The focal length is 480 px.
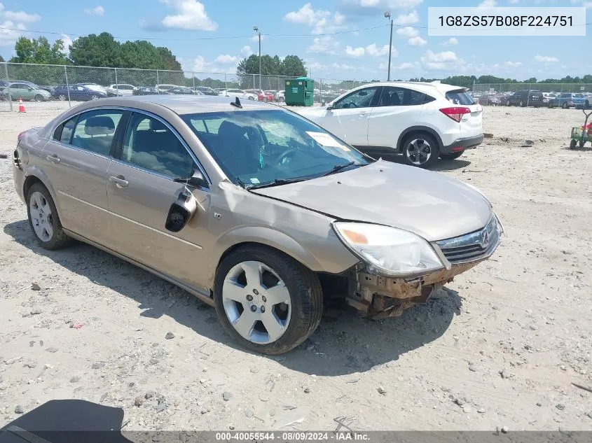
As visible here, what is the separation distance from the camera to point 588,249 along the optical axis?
5211 mm

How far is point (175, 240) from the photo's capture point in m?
3.58

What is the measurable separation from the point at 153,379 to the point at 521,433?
85.8 inches

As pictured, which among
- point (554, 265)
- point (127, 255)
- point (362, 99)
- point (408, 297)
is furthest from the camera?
point (362, 99)

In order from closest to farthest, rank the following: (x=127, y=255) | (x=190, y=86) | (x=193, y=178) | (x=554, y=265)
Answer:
(x=193, y=178), (x=127, y=255), (x=554, y=265), (x=190, y=86)

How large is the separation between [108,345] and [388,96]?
8.49m

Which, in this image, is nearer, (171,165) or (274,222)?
(274,222)

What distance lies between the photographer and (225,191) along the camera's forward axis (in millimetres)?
3303

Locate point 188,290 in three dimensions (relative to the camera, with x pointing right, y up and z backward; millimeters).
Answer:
(-826, -526, -3646)

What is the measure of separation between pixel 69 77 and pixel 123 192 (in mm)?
26003

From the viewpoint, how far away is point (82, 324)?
369cm

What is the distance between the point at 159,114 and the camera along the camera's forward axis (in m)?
3.84

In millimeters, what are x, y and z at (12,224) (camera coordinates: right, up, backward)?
(-3603, -44, -6047)

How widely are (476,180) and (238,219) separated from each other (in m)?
6.74

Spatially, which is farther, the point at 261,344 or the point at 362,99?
the point at 362,99

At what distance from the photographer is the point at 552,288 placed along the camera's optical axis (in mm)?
4289

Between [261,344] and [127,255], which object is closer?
[261,344]

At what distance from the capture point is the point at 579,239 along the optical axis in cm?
553

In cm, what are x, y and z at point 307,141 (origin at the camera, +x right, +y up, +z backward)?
(11, 70, -420)

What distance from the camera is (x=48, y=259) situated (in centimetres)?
495

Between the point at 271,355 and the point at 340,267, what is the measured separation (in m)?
0.89

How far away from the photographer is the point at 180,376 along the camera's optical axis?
305 cm

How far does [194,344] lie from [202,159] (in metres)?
1.33
